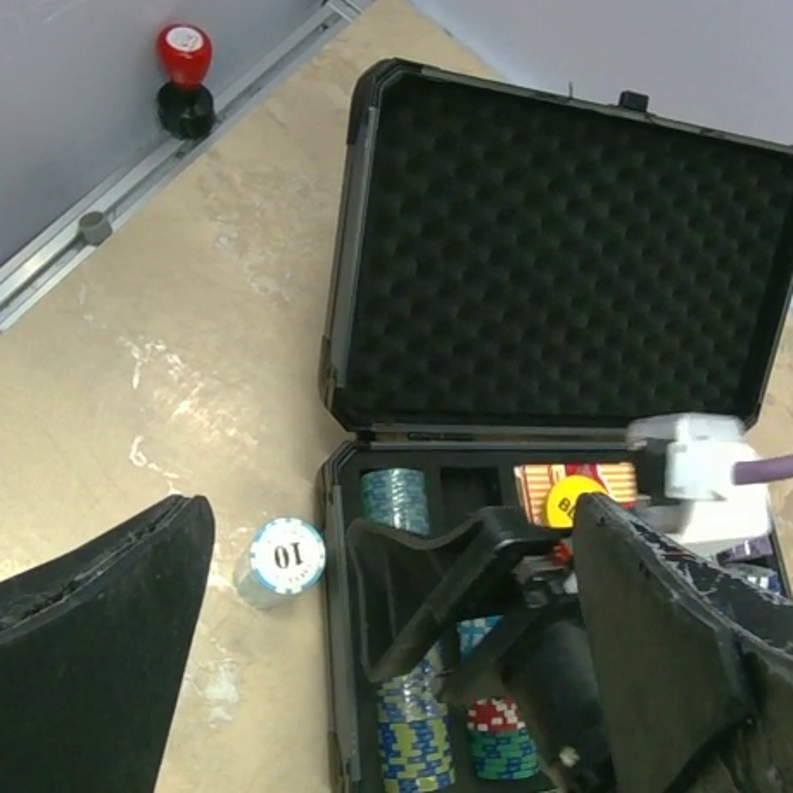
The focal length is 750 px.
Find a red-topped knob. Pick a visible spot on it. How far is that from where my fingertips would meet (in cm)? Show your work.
Where the fingertips would meet: at (390, 511), depth ≈ 14.8 cm
Red-topped knob: at (187, 50), depth ≈ 49.9 cm
Forward = object depth - fingertip depth = 49.9 - 14.8 = 35.1 cm
Right of the fingertips ≈ -15.6 cm
Down from the fingertips ≈ -25.1 cm
Distance = √(forward² + right² + down²) = √(35.1² + (-15.6)² + (-25.1)²) = 45.9 cm
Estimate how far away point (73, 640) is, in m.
0.089
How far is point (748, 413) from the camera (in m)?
0.561
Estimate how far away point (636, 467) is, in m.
0.258
